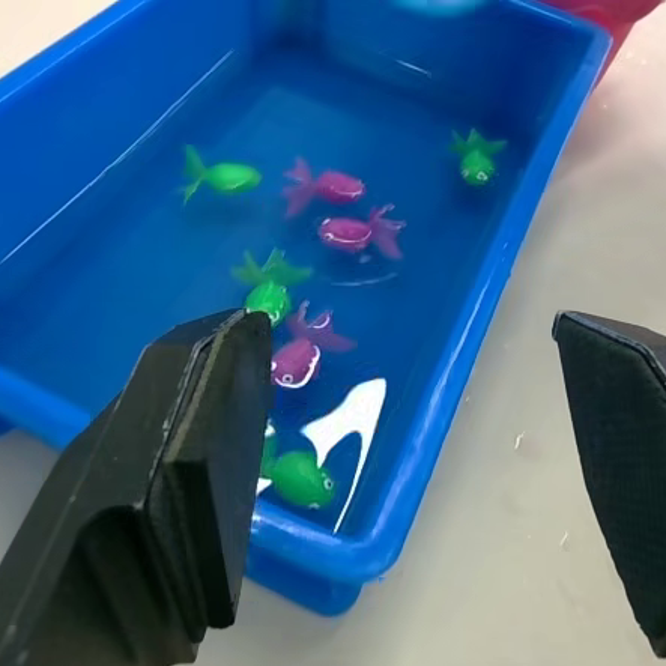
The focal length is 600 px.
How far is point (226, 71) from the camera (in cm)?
29.5
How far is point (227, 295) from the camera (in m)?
0.242
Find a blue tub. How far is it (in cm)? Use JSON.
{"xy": [53, 251], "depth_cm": 23.1}
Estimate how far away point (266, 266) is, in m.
0.250
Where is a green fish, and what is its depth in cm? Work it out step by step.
Position in the image: (477, 151)
Opposite edges: (453, 150), (494, 164)
Span in the image = √((494 - 453)² + (164 - 150)²) = 43 px
True span ≈ 2.3 cm
Depth = focal length × true span / span in the image = 600 × 2.3 / 43 = 32.1 cm
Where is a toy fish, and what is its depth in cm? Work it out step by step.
Position in the image: (346, 233)
Opposite edges: (321, 225), (397, 232)
Span in the image = √((397 - 321)² + (232 - 225)²) = 76 px
True span ≈ 3.5 cm
Depth = focal length × true span / span in the image = 600 × 3.5 / 76 = 27.6 cm
